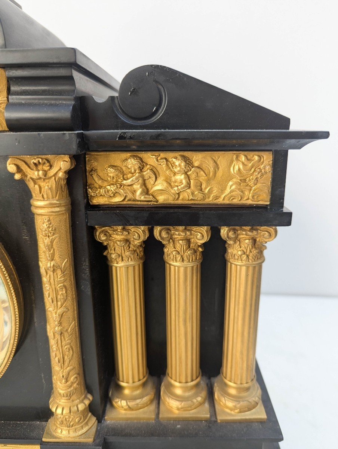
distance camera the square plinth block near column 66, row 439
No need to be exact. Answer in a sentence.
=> The z-distance from the camera to the square plinth block near column 66, row 439 is 291 mm.
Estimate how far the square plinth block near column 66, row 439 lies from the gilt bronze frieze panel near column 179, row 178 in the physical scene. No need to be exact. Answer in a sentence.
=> Measured in 3D, the distance from the gilt bronze frieze panel near column 179, row 178 to the square plinth block near column 66, row 439 is 185 mm.
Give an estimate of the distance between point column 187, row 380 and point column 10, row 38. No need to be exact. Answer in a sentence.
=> The distance from point column 187, row 380 to point column 10, row 38 is 246 mm.
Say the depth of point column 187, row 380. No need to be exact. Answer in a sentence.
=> The depth of point column 187, row 380 is 314 mm.
